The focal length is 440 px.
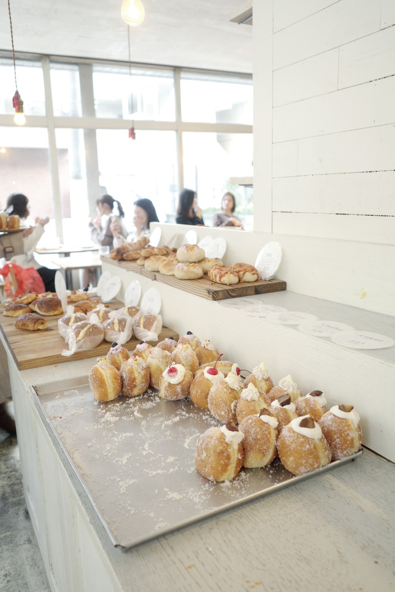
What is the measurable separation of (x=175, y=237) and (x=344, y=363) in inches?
64.1

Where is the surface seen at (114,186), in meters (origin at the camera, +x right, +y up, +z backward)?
(-1.22, 1.61, -6.45)

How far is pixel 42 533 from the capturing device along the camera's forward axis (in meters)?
1.58

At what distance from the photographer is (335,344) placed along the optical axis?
41.1 inches

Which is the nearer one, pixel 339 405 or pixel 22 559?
pixel 339 405

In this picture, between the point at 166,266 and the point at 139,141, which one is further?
the point at 139,141

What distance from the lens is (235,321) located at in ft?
4.68

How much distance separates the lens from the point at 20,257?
3789 millimetres

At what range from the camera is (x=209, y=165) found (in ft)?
23.3

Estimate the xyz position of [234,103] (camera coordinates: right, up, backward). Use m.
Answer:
(0.60, 3.10, -7.05)

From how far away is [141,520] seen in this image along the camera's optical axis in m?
0.77

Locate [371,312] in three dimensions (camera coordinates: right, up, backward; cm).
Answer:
(53, -5, -133)

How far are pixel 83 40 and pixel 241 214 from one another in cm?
346

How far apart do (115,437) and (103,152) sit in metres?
5.82

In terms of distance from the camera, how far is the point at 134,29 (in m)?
4.66

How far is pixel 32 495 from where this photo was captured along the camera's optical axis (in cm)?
177

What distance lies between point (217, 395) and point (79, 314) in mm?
1039

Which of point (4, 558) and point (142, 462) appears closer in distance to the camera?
point (142, 462)

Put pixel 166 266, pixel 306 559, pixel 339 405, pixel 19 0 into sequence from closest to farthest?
pixel 306 559 < pixel 339 405 < pixel 166 266 < pixel 19 0

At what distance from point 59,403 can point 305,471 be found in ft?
2.36

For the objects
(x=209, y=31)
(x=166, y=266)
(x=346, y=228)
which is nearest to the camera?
(x=346, y=228)

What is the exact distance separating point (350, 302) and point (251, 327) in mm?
342

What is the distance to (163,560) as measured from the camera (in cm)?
70
